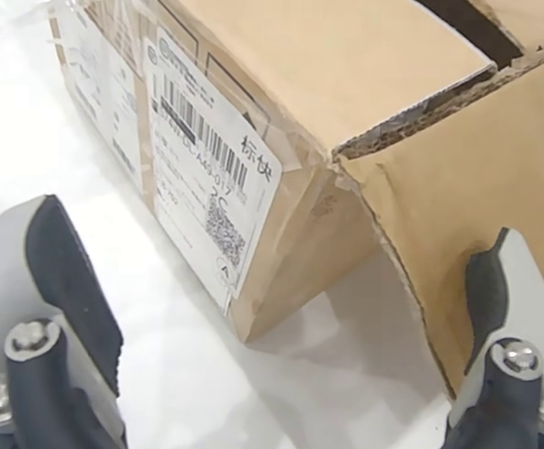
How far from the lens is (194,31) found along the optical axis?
13.9 cm

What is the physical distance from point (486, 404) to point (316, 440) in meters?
0.183

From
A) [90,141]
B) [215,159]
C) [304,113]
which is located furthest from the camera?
[90,141]

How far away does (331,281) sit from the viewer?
276mm

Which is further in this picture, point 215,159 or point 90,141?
point 90,141

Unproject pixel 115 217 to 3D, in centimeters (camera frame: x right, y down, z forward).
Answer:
(-9.9, -0.5, 27.8)

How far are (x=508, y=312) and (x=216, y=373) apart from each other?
18.3 cm

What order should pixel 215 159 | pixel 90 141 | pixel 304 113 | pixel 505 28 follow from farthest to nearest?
pixel 90 141 > pixel 505 28 > pixel 215 159 > pixel 304 113

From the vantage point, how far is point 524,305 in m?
0.094

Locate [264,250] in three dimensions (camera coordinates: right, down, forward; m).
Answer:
(-0.003, 0.010, 0.172)

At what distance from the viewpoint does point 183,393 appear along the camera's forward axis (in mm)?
234

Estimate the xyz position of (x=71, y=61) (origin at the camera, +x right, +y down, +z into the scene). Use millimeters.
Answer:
(-128, -104, 272)

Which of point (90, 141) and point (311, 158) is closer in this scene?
point (311, 158)

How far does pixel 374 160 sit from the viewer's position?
0.121m

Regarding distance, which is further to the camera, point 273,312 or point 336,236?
point 273,312

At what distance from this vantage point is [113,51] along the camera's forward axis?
20.4 centimetres

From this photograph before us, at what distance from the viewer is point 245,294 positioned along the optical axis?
0.211 m

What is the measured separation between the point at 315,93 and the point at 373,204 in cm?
3.7

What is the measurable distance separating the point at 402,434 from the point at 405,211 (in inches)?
7.02

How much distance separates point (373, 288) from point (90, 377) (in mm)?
237

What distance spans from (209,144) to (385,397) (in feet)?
0.603

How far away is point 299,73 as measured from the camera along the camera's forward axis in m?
0.131

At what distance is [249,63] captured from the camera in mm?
130
